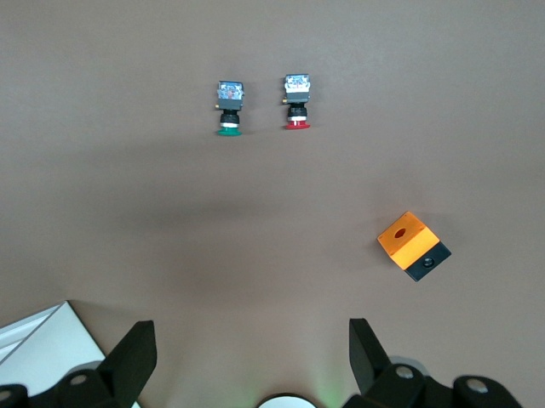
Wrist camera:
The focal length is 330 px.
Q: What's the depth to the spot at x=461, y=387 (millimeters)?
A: 96
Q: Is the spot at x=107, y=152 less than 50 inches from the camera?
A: yes
